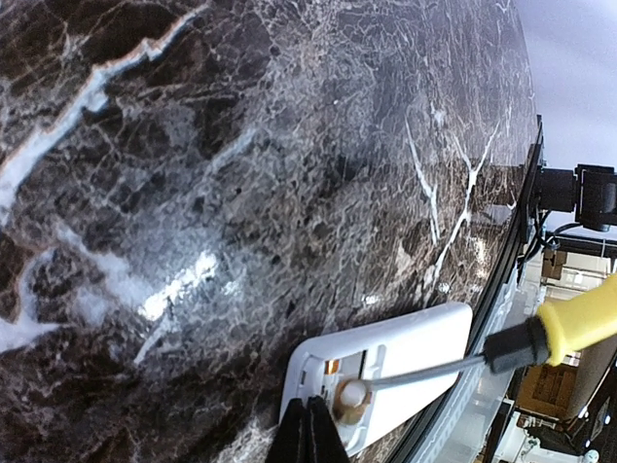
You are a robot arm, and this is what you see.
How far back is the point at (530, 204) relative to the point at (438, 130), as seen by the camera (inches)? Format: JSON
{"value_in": 8.3}
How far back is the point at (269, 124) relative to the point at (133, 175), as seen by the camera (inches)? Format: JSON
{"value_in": 0.9}
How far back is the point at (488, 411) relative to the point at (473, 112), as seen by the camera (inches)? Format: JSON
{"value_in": 9.7}
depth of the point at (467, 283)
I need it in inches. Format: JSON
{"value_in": 8.9}
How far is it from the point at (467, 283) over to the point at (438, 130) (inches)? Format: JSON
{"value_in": 4.8}
